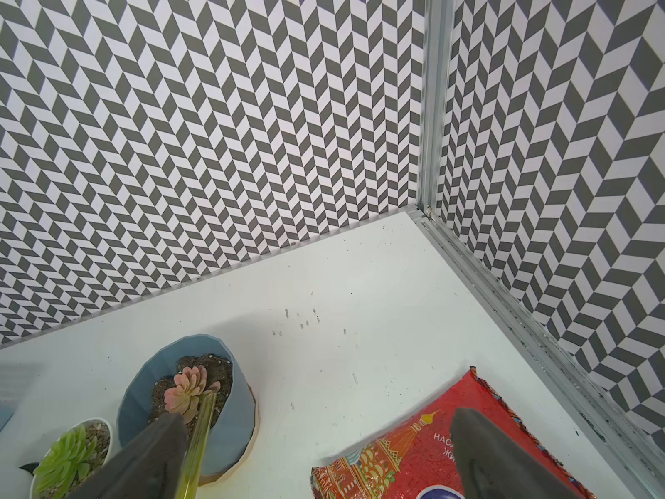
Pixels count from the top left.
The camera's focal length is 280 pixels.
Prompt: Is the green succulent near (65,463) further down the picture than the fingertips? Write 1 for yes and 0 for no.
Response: 1.

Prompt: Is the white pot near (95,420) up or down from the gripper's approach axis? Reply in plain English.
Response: In the gripper's own frame, the vertical direction toward the white pot near (95,420) is down.

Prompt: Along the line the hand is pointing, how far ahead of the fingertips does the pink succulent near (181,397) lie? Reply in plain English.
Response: Roughly 15.1 cm.

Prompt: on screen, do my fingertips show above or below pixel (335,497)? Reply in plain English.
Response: In the photo, the fingertips are above pixel (335,497).

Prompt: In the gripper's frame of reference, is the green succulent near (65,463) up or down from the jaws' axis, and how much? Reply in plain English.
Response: It's 23.5 cm down.

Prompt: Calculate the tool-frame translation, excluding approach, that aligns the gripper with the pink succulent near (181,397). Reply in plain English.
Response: Move the gripper 13.2 cm left and 18.0 cm down.

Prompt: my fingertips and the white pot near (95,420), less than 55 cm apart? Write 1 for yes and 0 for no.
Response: 1

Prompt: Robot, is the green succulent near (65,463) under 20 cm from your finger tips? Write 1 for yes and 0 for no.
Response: 0

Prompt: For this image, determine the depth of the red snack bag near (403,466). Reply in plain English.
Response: 28.8 cm.

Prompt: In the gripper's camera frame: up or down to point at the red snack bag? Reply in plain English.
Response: Down, in the image.

